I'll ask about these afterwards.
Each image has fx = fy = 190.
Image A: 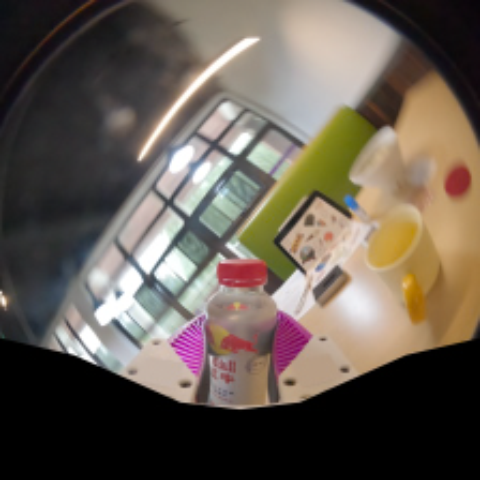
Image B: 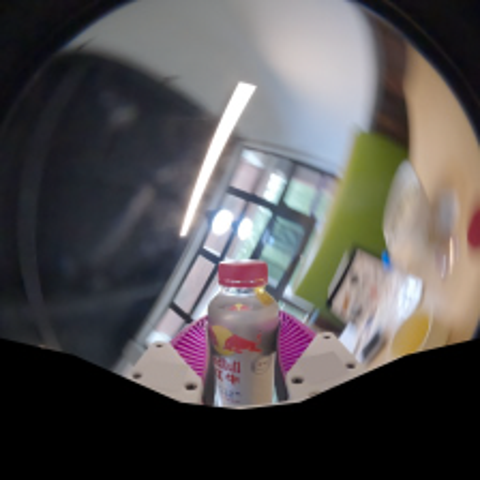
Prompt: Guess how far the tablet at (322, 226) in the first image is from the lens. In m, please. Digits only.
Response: 0.57

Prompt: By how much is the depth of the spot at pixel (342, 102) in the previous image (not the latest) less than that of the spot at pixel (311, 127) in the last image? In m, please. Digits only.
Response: 0.65

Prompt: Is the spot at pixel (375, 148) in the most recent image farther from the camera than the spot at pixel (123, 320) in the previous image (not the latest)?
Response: no

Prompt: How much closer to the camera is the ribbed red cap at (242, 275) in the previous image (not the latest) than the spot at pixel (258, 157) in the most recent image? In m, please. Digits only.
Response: 3.30

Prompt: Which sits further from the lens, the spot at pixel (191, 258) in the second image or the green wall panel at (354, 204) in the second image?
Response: spot at pixel (191, 258) in the second image

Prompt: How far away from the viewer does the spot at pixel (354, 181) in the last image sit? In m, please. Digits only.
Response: 1.11

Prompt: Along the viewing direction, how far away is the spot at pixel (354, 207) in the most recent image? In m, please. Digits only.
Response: 1.11

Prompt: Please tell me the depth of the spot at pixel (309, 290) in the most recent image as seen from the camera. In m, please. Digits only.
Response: 1.24

